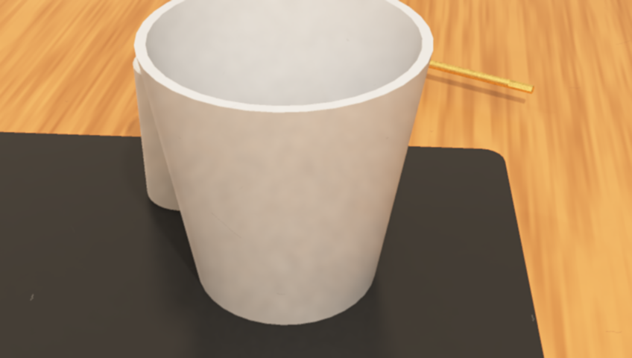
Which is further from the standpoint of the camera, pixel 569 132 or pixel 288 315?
pixel 569 132

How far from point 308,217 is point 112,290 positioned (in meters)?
0.08

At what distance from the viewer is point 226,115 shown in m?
0.24

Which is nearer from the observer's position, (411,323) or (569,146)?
(411,323)

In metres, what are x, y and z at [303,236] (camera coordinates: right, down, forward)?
(-0.003, 0.016, 0.265)

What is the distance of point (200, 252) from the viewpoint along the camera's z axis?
287mm

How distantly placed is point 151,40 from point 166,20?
12 millimetres

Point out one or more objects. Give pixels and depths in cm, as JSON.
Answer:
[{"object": "cup", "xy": [285, 169], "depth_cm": 24.7}]

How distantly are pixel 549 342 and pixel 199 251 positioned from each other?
0.11m

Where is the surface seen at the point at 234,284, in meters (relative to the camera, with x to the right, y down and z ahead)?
(-0.024, 0.031, 0.284)

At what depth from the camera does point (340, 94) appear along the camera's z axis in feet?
1.02

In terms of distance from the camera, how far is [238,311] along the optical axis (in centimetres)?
29.3

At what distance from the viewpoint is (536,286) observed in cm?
30.8

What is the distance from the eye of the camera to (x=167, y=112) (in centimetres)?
25.2

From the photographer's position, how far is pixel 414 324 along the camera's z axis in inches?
11.50

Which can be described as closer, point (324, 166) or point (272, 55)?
point (324, 166)

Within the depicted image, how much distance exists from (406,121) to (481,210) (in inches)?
3.57

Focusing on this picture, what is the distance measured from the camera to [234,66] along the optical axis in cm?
30.7
